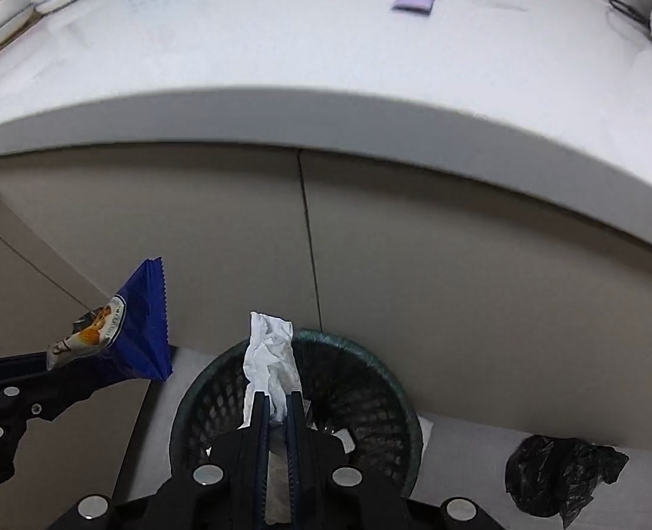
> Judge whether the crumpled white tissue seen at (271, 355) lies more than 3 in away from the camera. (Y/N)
Y
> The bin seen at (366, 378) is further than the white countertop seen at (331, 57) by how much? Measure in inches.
10.8 in
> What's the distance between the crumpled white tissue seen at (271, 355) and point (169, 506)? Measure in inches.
3.3 in
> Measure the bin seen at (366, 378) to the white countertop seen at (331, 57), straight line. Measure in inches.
14.6 in
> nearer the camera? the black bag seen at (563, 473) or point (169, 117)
point (169, 117)
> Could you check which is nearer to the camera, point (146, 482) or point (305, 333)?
point (305, 333)
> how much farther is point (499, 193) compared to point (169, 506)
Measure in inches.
5.6 in
